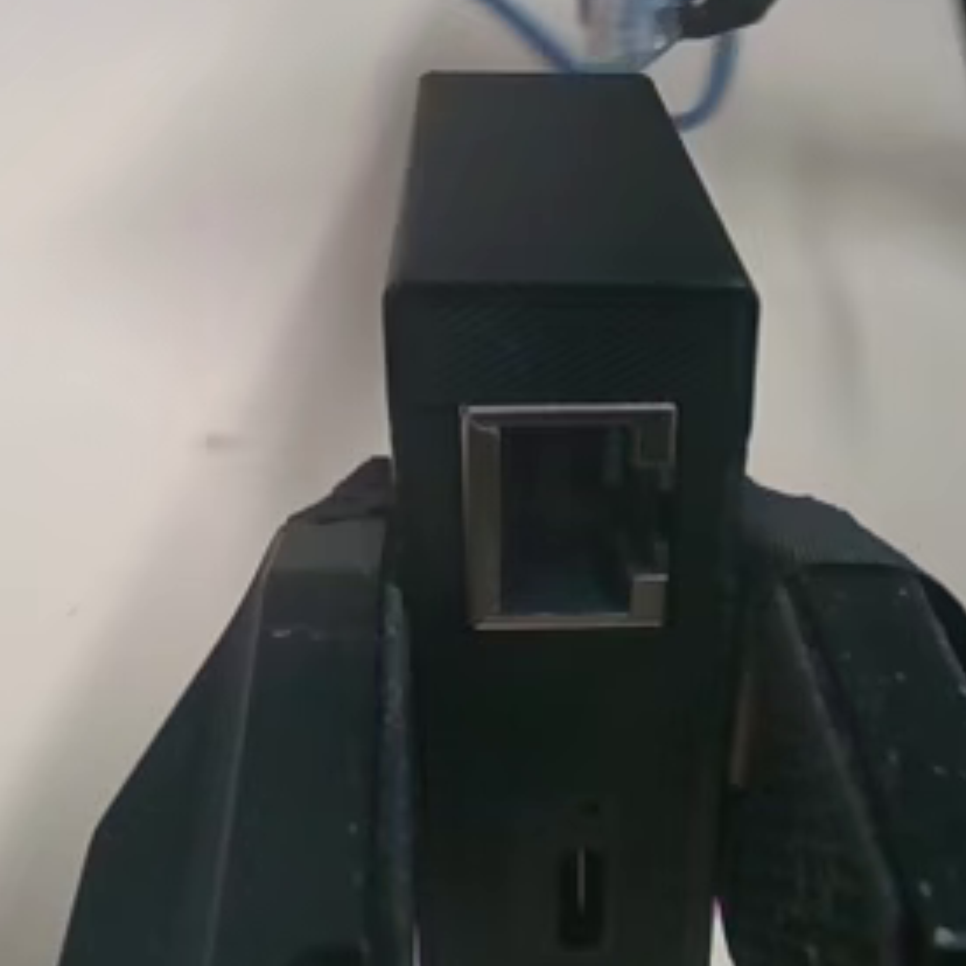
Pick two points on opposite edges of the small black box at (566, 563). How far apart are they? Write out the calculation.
Physical span ≈ 1.9 cm
Edges: (400, 563), (736, 563)
Span in the image = 736 − 400 = 336 px
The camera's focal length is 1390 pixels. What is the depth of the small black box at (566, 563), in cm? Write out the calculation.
Depth = focal length × physical span / span in the image = 1390 × 1.9 / 336 = 7.9 cm
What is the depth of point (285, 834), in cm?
6.3
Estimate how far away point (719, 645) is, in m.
0.08
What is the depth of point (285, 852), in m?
0.06
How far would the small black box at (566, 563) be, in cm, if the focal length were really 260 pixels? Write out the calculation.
Depth = focal length × physical span / span in the image = 260 × 1.9 / 336 = 1.5 cm
